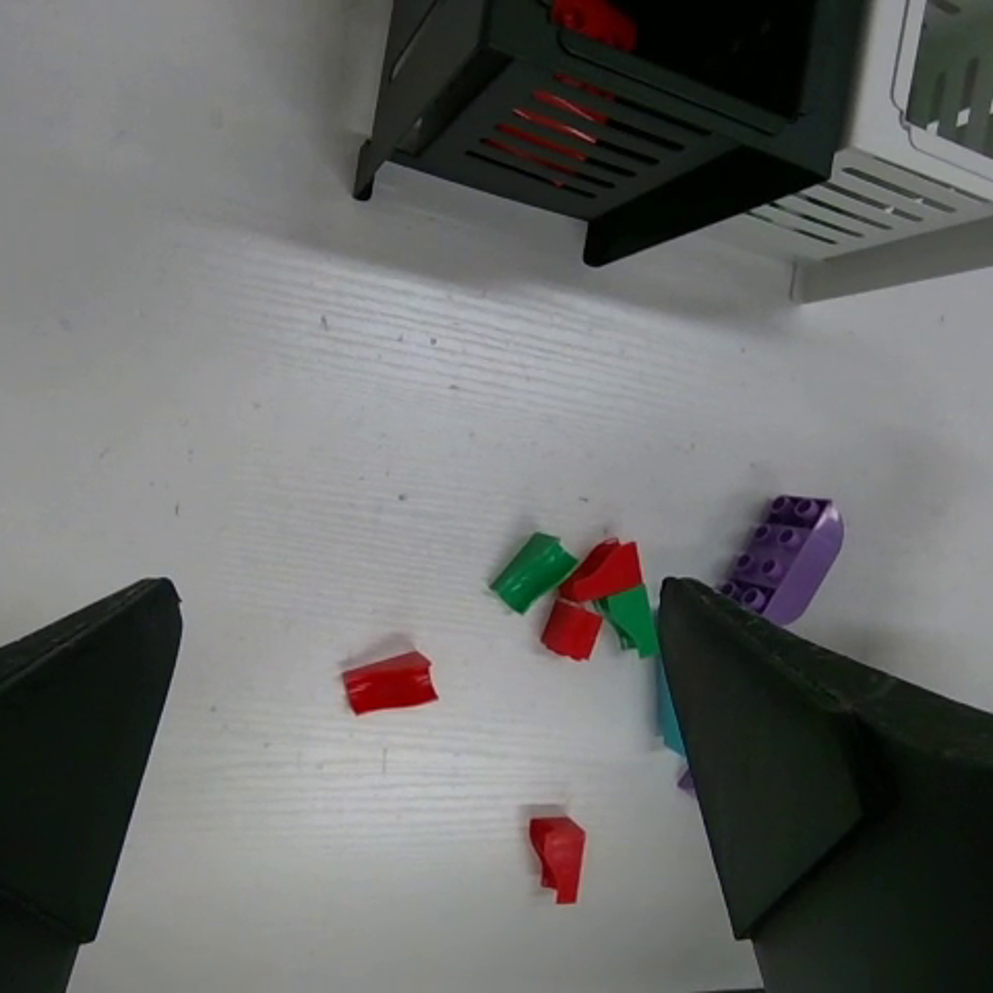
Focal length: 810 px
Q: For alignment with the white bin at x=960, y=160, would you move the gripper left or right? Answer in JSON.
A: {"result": "right"}
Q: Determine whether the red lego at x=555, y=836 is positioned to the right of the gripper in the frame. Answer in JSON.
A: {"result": true}
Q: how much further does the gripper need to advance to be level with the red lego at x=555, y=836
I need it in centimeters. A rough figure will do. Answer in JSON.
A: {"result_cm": 3}
